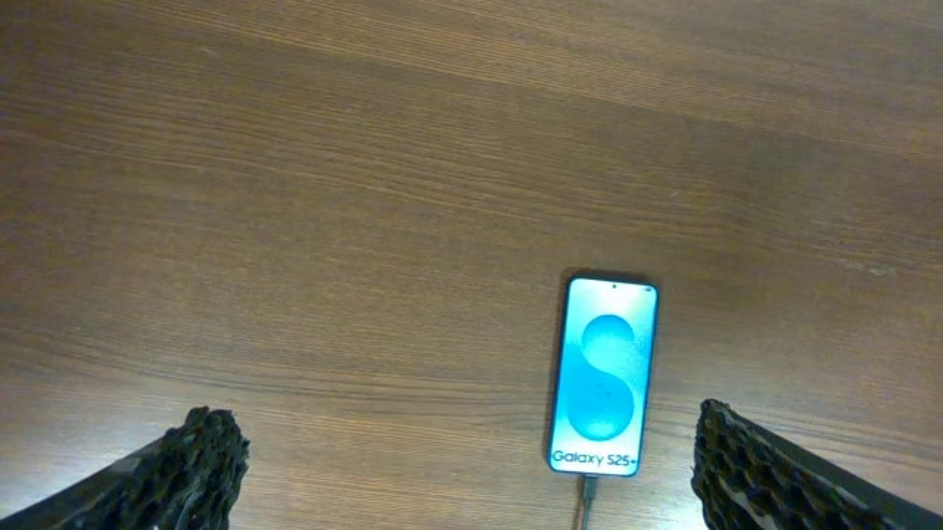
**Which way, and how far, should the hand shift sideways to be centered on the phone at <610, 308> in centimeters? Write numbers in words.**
Eleven centimetres to the right

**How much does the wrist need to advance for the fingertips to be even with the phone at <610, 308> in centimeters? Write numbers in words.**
Twenty-six centimetres

